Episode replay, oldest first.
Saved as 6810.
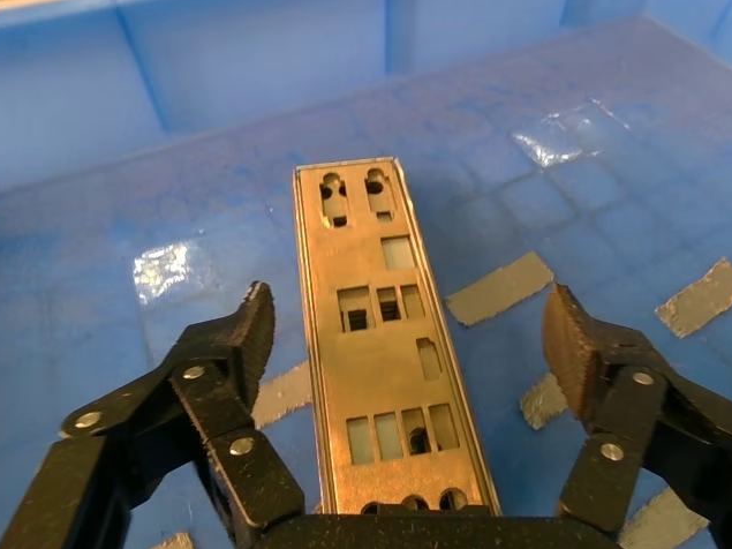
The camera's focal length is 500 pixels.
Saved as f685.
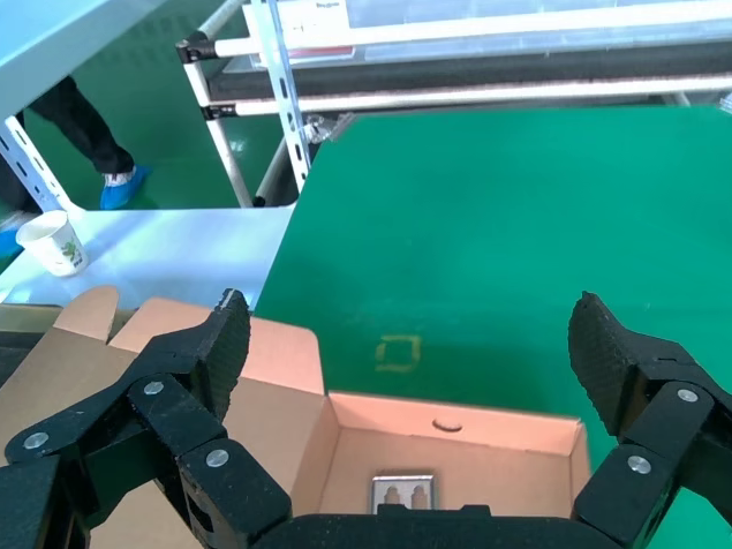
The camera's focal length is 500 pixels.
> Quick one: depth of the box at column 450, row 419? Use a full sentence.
The estimated depth of the box at column 450, row 419 from the camera is 37.3cm.
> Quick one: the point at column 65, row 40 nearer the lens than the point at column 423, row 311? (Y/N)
Y.
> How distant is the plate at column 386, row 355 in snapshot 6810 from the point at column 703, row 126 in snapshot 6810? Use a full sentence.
Between the point at column 703, row 126 in snapshot 6810 and the plate at column 386, row 355 in snapshot 6810, the distance is 22.7cm.
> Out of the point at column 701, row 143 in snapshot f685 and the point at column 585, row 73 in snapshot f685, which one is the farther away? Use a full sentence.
Comparing the point at column 585, row 73 in snapshot f685 and the point at column 701, row 143 in snapshot f685, the more distant object is the point at column 585, row 73 in snapshot f685.
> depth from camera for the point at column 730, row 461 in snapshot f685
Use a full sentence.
The camera sees the point at column 730, row 461 in snapshot f685 at a depth of 9.5cm.
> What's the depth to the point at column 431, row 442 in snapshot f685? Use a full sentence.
The picture puts the point at column 431, row 442 in snapshot f685 at a depth of 39.0cm.
